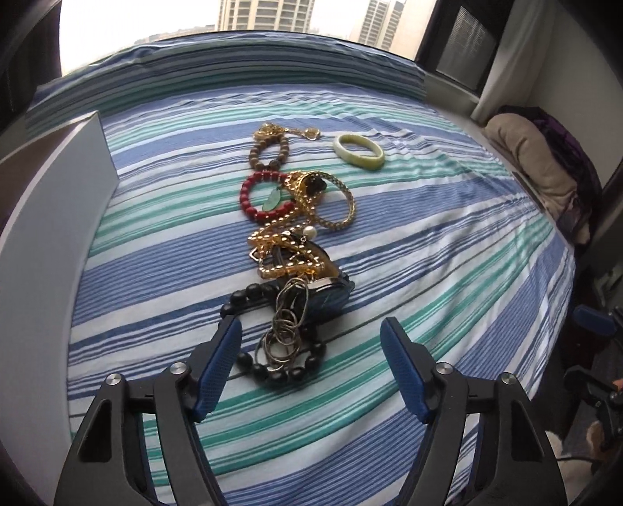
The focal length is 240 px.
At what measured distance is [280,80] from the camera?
460 millimetres

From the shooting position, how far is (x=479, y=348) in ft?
0.59

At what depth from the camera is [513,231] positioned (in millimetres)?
306

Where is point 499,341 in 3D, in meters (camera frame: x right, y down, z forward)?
(0.205, 0.090, 0.187)

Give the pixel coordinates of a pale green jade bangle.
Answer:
[358, 151]

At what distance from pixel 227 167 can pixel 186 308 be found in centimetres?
16.9

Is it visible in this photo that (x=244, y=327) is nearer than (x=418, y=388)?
No

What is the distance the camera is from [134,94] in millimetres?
318

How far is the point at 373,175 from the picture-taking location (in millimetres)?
291

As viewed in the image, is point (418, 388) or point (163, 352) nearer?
point (418, 388)

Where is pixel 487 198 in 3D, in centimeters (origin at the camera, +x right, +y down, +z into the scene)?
(33.2, -11.1, 34.8)

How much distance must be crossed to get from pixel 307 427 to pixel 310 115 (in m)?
0.43

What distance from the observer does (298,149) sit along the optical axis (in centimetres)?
29.4

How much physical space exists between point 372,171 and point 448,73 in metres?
1.09

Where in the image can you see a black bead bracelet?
(287,369)

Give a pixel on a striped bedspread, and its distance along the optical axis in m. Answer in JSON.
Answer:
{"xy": [428, 249], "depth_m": 0.235}

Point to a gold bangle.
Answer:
[339,202]

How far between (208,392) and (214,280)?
0.12 metres

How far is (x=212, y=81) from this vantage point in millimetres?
393

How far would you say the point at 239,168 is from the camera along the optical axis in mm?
252

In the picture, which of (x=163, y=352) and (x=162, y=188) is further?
(x=162, y=188)

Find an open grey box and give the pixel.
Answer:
(51,202)

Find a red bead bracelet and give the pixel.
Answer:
(261, 194)
